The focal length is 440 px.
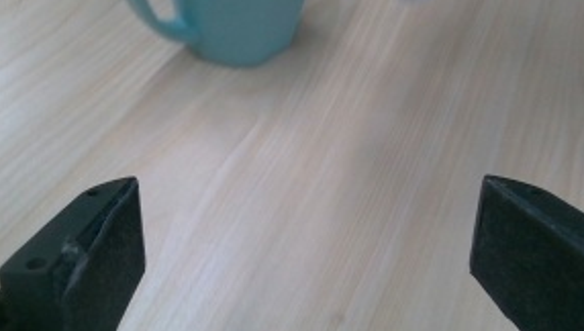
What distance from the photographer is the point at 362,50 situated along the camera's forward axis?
0.934 feet

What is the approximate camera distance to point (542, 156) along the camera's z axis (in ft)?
0.829

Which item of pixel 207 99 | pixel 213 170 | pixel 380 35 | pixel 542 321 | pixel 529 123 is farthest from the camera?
pixel 380 35

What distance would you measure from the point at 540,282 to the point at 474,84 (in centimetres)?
22.6

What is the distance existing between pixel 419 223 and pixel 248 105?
109mm

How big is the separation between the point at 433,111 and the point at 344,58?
2.48 inches

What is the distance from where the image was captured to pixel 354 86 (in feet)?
0.869

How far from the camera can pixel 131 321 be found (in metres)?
0.172

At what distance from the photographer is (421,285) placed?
19.9 centimetres

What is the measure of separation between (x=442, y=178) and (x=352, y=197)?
51mm

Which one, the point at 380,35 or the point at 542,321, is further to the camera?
the point at 380,35

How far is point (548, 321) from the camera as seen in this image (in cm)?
7.5

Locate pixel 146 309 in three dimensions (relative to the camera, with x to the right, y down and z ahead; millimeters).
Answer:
(-59, 59, 176)

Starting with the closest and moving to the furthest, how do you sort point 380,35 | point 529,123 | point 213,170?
point 213,170, point 529,123, point 380,35

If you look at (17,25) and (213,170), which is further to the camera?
(17,25)

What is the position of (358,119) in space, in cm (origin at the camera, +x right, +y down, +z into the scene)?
(3.6, -2.5, 25.0)

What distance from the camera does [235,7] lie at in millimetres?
220

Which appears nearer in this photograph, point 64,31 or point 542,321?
point 542,321

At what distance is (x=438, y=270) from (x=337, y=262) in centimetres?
4.6

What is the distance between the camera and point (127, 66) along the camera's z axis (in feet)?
0.815

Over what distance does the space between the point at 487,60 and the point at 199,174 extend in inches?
8.01

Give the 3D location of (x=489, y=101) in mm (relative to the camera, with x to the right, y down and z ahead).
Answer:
(118, -39, 274)

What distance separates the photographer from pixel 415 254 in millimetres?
207
